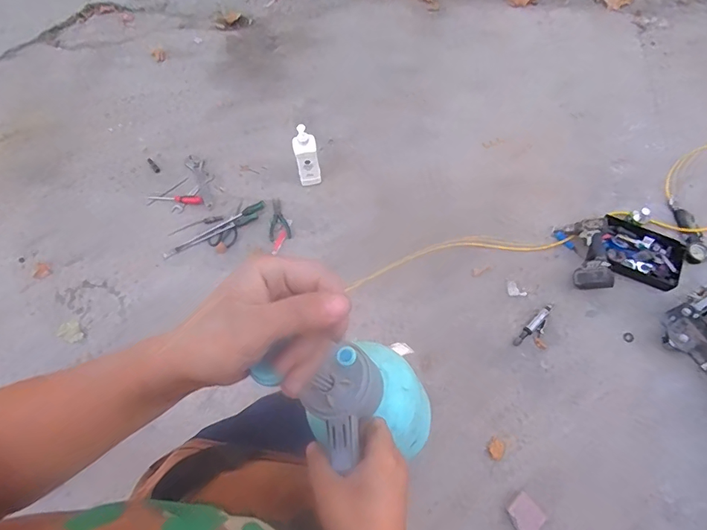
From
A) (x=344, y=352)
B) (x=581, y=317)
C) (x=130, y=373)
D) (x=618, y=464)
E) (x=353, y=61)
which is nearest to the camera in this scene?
(x=130, y=373)

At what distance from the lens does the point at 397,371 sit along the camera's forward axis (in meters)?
0.462

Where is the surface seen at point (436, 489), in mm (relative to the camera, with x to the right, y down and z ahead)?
(258, 697, 1366)

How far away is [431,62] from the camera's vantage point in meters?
1.916

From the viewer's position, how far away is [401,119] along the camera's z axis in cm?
181.1

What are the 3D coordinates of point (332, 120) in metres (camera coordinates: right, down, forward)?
(-0.090, -0.613, 1.870)

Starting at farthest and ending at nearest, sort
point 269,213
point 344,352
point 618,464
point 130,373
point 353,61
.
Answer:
point 353,61 → point 269,213 → point 618,464 → point 344,352 → point 130,373

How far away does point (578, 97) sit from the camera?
1.845 metres

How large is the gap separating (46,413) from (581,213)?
172.3cm

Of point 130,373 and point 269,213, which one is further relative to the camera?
point 269,213

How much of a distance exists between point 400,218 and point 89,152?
1.329 metres

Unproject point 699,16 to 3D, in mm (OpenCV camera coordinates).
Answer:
(1513, -1086, 1923)

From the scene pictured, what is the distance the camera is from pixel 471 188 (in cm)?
173.6

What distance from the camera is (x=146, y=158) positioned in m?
1.842

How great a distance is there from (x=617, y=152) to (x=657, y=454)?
1.096 meters

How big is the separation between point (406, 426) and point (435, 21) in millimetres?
2038

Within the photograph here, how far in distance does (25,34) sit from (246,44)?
1058mm

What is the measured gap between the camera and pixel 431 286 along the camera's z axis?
5.243 ft

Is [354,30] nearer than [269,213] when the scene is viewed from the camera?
No

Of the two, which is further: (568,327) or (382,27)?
(382,27)

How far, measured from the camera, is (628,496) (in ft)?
4.371

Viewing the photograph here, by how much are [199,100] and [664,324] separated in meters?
2.047

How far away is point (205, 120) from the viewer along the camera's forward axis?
6.363 feet
